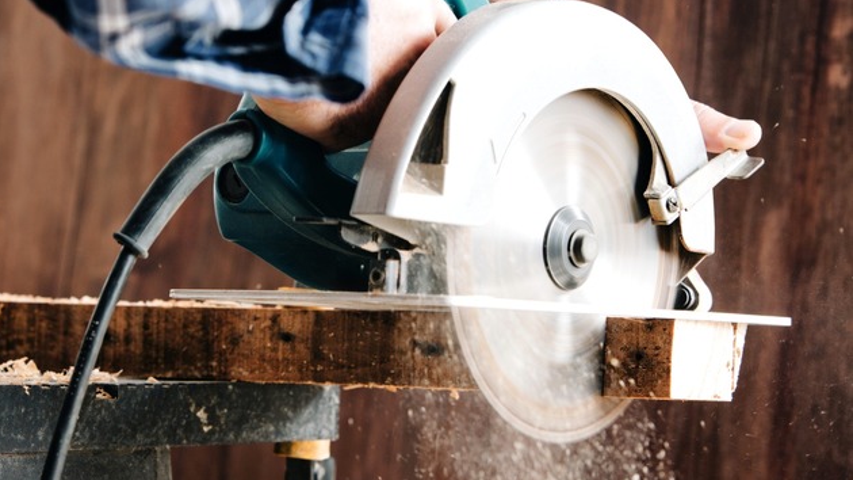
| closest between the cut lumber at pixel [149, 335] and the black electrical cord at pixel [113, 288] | the black electrical cord |
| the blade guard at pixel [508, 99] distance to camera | 95.2 cm |
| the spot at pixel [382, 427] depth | 166.6 cm |
